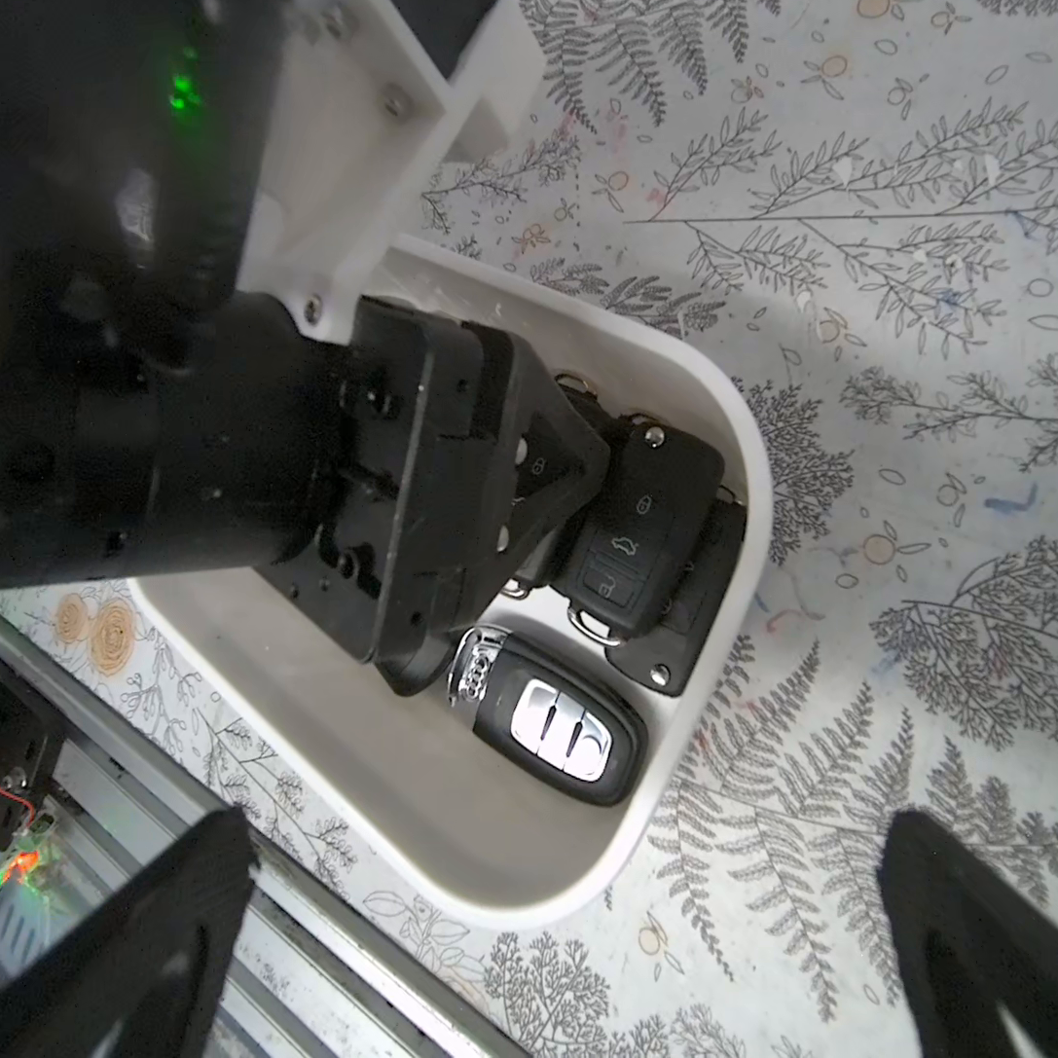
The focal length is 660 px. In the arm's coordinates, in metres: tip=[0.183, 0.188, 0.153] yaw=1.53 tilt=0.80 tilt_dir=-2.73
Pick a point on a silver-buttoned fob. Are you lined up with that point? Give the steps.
Silver-buttoned fob: at (565, 740)
Going straight down, the gripper lands at: (739, 736)
Error right in the picture ≈ -0.056 m
Error up in the picture ≈ -0.002 m
Picture right, in the arm's axes = (cos(yaw), sin(yaw)) = (cos(1.53), sin(1.53)) = (0.041, 0.999)
Picture up, in the arm's axes = (-sin(yaw), cos(yaw)) = (-0.999, 0.041)
Move = error right * picture right + error up * picture up = -0.056 * (0.041, 0.999) + (-0.002) * (-0.999, 0.041) = (0.000, -0.056) m
Goal = tip + move = (0.183, 0.188) + (0.000, -0.056) = (0.183, 0.132) m
Length of the move = sqrt(0.000^2 + (-0.056)^2) = 0.056 m
Lined up (within 0.02 m)? 0.056 >= 0.02, so no
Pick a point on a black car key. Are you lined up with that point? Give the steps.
Black car key: at (635, 529)
Going straight down, the gripper lands at: (739, 736)
Error right in the picture ≈ -0.023 m
Error up in the picture ≈ 0.061 m
Picture right, in the arm's axes = (cos(yaw), sin(yaw)) = (cos(1.53), sin(1.53)) = (0.041, 0.999)
Picture up, in the arm's axes = (-sin(yaw), cos(yaw)) = (-0.999, 0.041)
Move = error right * picture right + error up * picture up = -0.023 * (0.041, 0.999) + 0.061 * (-0.999, 0.041) = (-0.062, -0.020) m
Goal = tip + move = (0.183, 0.188) + (-0.062, -0.020) = (0.121, 0.168) m
Length of the move = sqrt((-0.062)^2 + (-0.020)^2) = 0.065 m
Lined up (within 0.02 m)? 0.065 >= 0.02, so no
